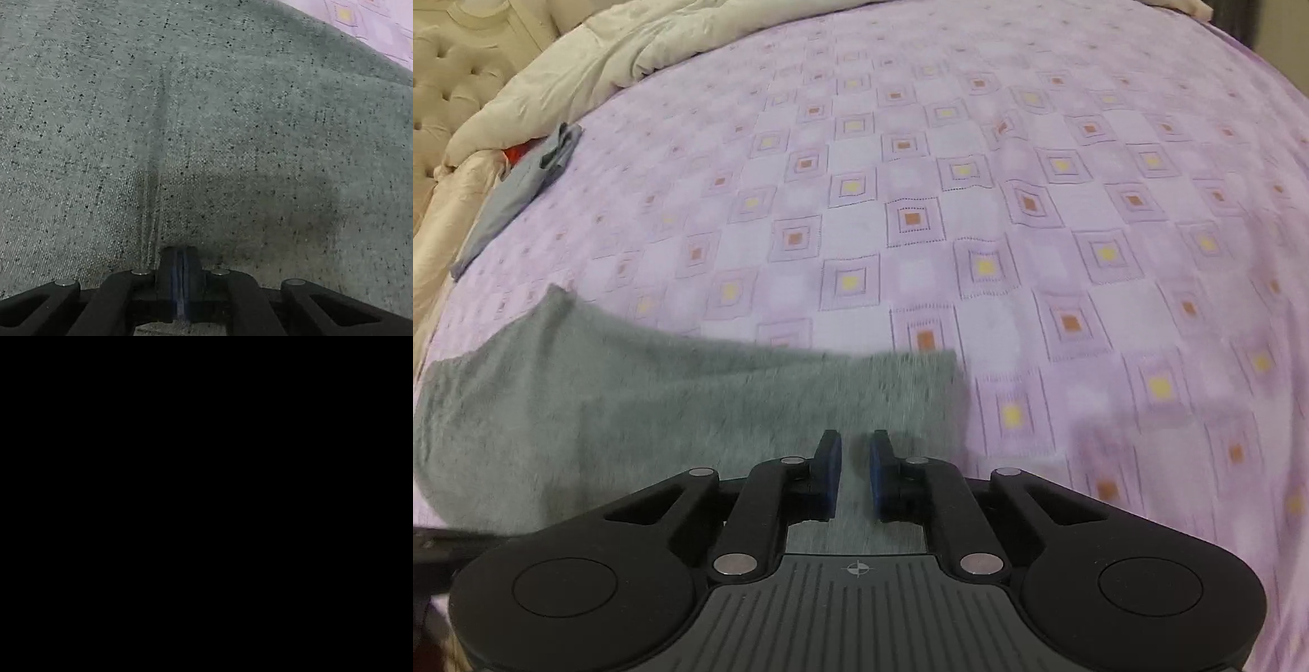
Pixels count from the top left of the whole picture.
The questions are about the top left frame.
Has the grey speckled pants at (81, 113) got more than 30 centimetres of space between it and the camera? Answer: No
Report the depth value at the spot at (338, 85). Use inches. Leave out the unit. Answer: 6.3
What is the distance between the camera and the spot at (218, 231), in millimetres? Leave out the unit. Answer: 126
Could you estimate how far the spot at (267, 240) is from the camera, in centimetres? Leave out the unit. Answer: 13.0
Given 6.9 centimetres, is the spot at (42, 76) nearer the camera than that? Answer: No
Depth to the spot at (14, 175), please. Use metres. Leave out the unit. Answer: 0.115
